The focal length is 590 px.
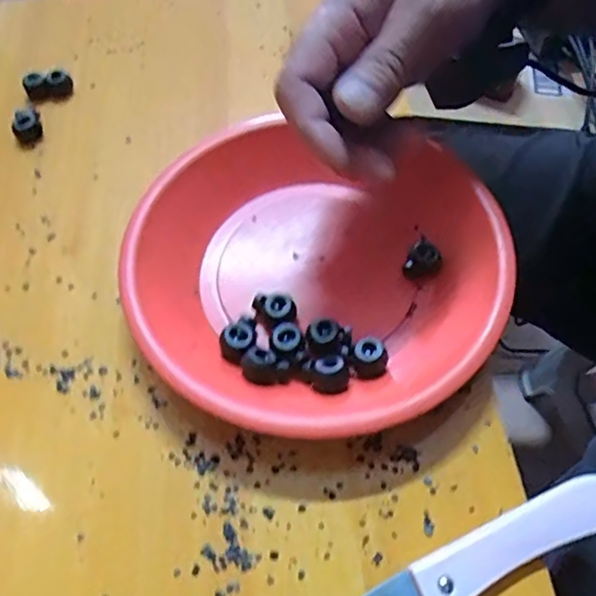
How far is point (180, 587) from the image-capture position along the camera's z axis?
0.250 m

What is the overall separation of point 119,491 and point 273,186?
0.188 metres

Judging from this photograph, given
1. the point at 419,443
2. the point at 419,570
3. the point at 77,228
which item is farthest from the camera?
the point at 77,228

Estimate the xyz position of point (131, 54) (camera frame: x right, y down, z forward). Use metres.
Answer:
(-0.123, -0.181, 0.433)

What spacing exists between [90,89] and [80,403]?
0.235 meters

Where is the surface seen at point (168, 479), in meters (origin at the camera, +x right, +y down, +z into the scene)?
(-0.059, 0.082, 0.273)

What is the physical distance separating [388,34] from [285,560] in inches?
9.10

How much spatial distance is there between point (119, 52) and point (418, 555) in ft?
1.276

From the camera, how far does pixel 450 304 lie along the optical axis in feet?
1.001

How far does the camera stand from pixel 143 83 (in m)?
0.424

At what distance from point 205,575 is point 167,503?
35mm

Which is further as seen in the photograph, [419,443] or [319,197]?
[319,197]

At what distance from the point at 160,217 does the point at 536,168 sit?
328 millimetres

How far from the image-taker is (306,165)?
358mm

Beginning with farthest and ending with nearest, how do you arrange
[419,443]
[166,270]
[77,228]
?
[77,228] > [166,270] > [419,443]

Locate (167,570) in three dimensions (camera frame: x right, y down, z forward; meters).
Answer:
(-0.054, 0.114, 0.253)

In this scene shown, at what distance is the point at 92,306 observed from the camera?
1.060ft

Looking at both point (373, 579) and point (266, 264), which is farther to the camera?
point (266, 264)

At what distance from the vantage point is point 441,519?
0.260 m

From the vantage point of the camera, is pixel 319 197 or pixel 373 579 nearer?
pixel 373 579

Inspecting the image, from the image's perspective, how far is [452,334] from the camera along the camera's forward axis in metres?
0.288

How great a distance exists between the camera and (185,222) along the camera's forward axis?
33.2cm

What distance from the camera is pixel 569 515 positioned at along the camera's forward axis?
25.0 cm
